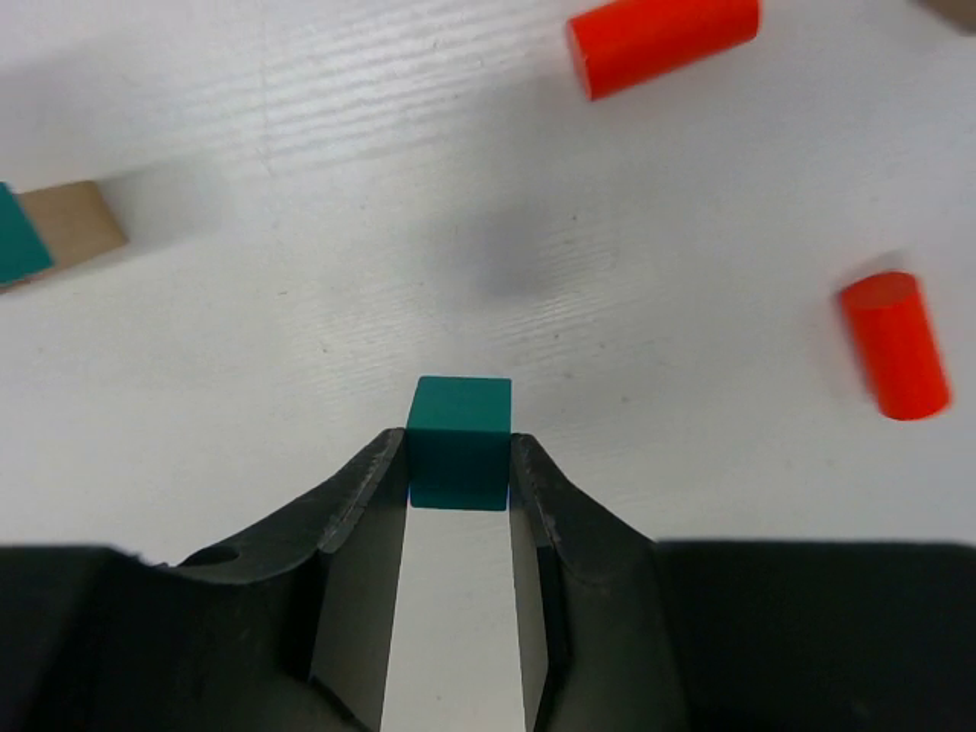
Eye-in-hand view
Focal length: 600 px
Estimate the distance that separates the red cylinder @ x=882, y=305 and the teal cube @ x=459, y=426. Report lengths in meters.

0.164

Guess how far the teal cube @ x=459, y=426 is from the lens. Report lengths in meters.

0.139

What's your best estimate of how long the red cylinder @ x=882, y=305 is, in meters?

0.056

